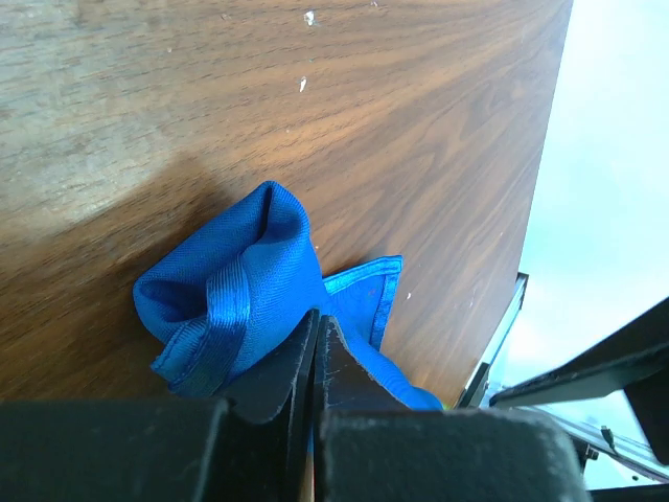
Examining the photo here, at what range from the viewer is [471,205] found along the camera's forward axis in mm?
328

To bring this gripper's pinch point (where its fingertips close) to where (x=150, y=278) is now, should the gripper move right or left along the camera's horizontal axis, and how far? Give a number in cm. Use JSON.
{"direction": "left", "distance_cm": 3.9}

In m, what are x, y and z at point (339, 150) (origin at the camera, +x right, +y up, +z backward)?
(-0.001, 0.040, -0.158)

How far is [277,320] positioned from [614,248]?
0.63 m

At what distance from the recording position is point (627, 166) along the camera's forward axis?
0.52 m

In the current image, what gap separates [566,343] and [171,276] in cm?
77.6

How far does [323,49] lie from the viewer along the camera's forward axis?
5.30 inches

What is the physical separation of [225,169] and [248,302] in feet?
0.13

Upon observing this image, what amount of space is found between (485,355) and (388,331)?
15.82 inches

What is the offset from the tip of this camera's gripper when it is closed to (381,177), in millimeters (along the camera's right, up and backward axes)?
(27, 61, -43)

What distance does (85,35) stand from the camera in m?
0.08

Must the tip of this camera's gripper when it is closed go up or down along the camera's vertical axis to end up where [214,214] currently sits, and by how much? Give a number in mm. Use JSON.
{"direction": "up", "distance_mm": 36}

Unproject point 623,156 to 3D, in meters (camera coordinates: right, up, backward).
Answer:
(0.364, 0.126, -0.519)

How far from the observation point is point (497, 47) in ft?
0.89

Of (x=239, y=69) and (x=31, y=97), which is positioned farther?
(x=239, y=69)

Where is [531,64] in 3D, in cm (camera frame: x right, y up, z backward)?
(17.0, 17.0, -36.1)

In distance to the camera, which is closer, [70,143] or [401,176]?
[70,143]

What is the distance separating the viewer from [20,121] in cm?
7.4

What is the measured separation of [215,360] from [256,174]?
5.7 cm

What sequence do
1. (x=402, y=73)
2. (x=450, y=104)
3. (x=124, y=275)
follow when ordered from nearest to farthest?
1. (x=124, y=275)
2. (x=402, y=73)
3. (x=450, y=104)

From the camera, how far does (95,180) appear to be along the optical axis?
0.288 ft

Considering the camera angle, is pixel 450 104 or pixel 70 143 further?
pixel 450 104

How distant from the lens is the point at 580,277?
64.2 centimetres

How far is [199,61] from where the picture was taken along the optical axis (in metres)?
0.10

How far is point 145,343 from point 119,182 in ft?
0.15

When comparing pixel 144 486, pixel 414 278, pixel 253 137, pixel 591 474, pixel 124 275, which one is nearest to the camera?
pixel 144 486

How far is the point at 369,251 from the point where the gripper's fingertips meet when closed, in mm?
64
